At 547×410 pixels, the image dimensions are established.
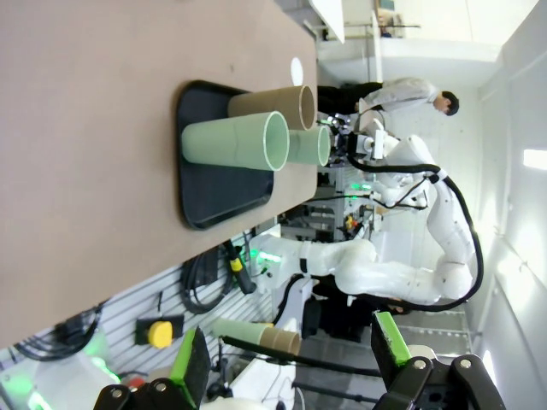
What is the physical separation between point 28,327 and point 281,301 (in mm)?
1024

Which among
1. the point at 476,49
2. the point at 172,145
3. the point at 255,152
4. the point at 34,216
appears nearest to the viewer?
the point at 34,216

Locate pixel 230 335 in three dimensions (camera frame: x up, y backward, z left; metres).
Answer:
(-0.358, -0.842, 0.123)

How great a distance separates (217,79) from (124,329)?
21.20 inches

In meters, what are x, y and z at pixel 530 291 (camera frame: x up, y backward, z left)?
(-0.780, -2.182, -2.476)

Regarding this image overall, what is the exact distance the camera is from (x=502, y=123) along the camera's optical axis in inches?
129.44

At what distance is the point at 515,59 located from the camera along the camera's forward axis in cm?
248.5

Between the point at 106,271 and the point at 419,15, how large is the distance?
194.98 inches

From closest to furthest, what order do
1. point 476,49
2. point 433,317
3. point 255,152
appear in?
point 255,152
point 476,49
point 433,317

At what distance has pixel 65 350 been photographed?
1.280 feet

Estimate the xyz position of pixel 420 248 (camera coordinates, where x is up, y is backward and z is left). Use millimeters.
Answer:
(-607, -4652, -2379)

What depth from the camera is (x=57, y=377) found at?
363mm

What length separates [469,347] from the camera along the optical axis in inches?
134.91

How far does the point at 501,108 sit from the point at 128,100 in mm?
4596

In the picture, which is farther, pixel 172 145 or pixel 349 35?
pixel 349 35

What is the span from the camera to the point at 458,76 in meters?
3.71

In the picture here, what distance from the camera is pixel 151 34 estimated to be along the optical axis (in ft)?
1.28

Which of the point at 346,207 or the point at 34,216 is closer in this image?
the point at 34,216

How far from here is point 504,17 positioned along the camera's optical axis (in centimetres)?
293.9

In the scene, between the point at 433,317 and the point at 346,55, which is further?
the point at 433,317

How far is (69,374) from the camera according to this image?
37.2 cm

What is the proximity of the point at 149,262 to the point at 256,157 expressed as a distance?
0.741ft

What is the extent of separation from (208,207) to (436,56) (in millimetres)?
3897
